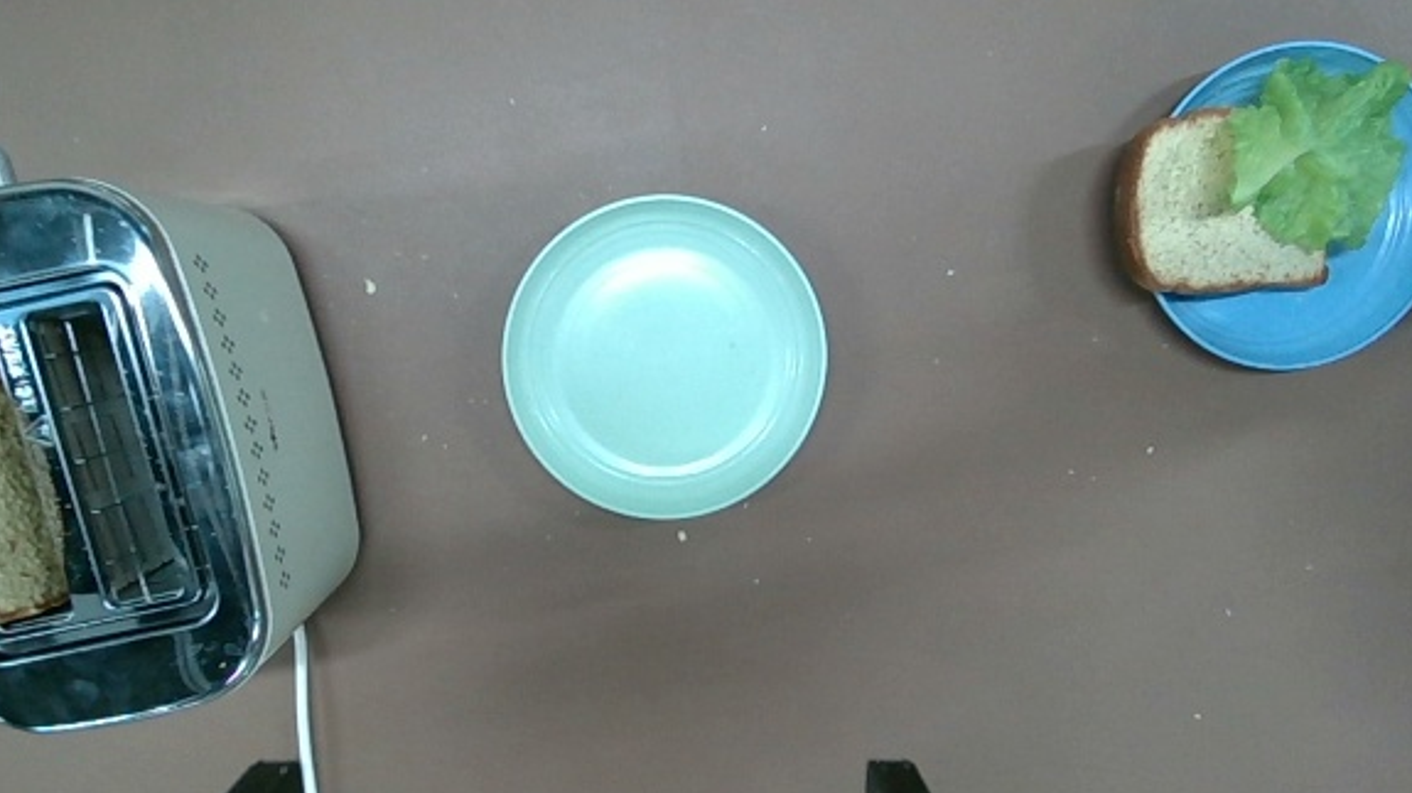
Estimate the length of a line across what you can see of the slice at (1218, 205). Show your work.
Actual span ≈ 10.9 cm
Edges: (1210, 108), (1226, 292)
Span in the image = √((1226 - 1210)² + (292 - 108)²) = 185 px
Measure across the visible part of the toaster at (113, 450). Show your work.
Actual span ≈ 24.5 cm
Edges: (25, 185), (198, 704)
Span in the image = √((198 - 25)² + (704 - 185)²) = 547 px
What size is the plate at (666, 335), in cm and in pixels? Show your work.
Actual span ≈ 19.8 cm
Edges: (504, 357), (826, 357)
Span in the image = 826 - 504 = 322 px
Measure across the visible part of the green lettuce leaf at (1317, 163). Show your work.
Actual span ≈ 10.6 cm
Edges: (1316, 249), (1320, 70)
Span in the image = √((1320 - 1316)² + (249 - 70)²) = 179 px
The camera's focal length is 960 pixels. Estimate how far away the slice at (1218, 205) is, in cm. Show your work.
Depth = focal length · actual span / span in the image = 960 · 10.9 / 185 = 56.6 cm
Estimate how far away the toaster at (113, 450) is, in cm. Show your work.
Depth = focal length · actual span / span in the image = 960 · 24.5 / 547 = 43.0 cm
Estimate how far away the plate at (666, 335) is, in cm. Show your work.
Depth = focal length · actual span / span in the image = 960 · 19.8 / 322 = 59.0 cm
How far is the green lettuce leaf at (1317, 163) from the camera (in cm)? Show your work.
Depth = focal length · actual span / span in the image = 960 · 10.6 / 179 = 56.8 cm
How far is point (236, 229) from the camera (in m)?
0.511
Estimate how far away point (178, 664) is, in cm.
44.0
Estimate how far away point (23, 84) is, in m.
0.573
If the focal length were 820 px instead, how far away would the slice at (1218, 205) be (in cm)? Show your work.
Depth = focal length · actual span / span in the image = 820 · 10.9 / 185 = 48.3 cm
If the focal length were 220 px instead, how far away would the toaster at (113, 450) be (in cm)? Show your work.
Depth = focal length · actual span / span in the image = 220 · 24.5 / 547 = 9.9 cm
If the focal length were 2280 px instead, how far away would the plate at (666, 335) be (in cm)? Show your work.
Depth = focal length · actual span / span in the image = 2280 · 19.8 / 322 = 140.2 cm
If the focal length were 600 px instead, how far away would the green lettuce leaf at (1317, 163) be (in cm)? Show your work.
Depth = focal length · actual span / span in the image = 600 · 10.6 / 179 = 35.5 cm
